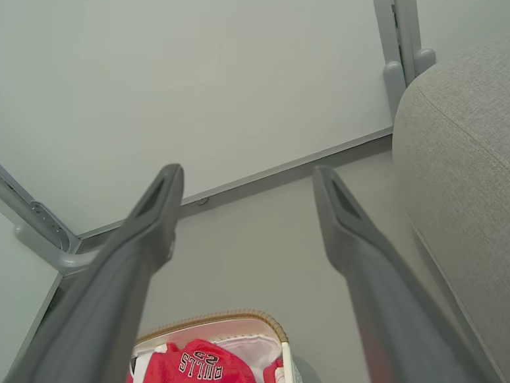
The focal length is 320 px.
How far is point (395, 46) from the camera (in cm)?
68.8
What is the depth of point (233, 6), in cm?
64.6
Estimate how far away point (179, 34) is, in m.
0.676
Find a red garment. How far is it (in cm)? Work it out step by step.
Position in the image: (202, 365)
Edges: (149, 362), (244, 362)
Size in the image = 244 - 149 = 95 px
Real size: about 13.9 cm
Distance from the camera = focal length * real size / size in the image = 320 * 13.9 / 95 = 46.8 cm
